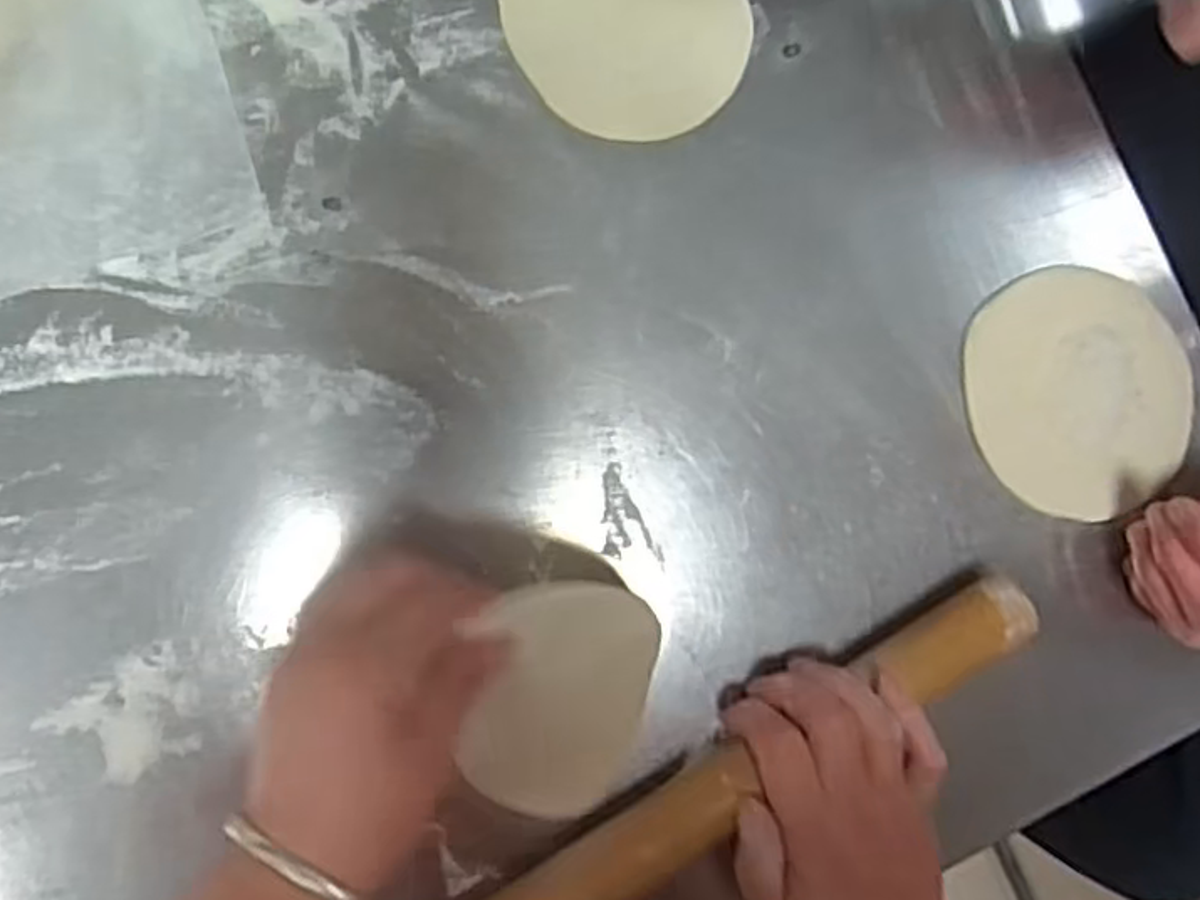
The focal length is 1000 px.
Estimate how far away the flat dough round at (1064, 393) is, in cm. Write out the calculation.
Opposite edges: (1080, 266), (1080, 523)
Actual span ~ 12.3 cm
Apparent span = 523 - 266 = 257 px
Depth = focal length * actual span / apparent span = 1000 * 12.3 / 257 = 47.9 cm
